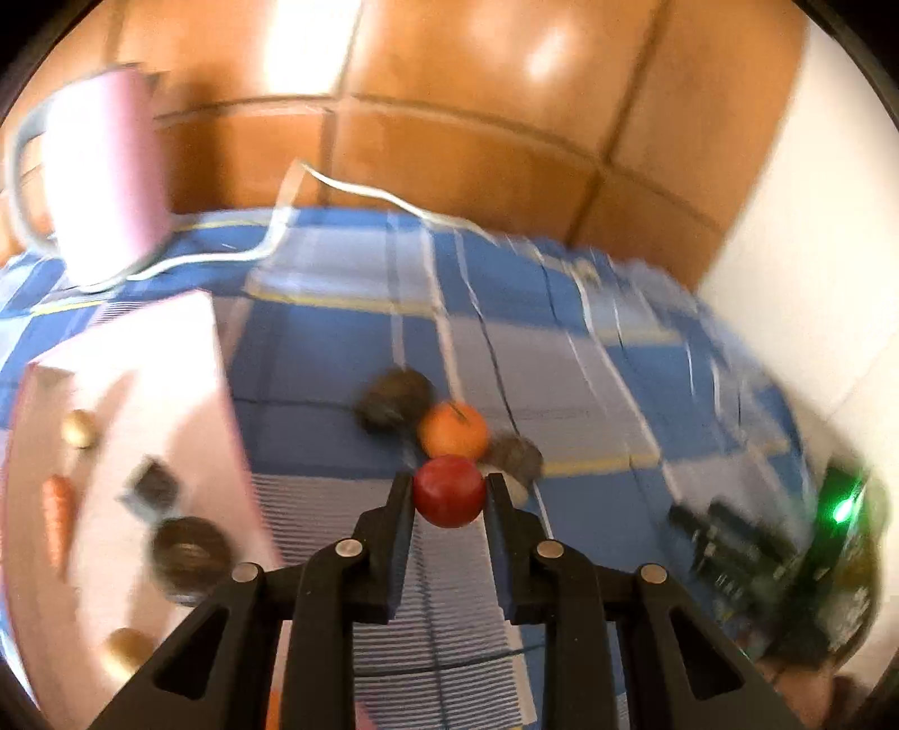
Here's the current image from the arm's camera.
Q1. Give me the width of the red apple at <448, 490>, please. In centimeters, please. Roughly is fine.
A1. 2 centimeters

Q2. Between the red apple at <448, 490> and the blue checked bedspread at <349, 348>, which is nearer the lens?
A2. the red apple

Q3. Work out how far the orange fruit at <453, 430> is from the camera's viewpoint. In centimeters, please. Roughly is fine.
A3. 19 centimeters

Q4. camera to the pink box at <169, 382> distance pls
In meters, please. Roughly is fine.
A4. 0.18 meters

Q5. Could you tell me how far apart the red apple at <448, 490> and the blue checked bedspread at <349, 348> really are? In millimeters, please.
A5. 173 millimeters

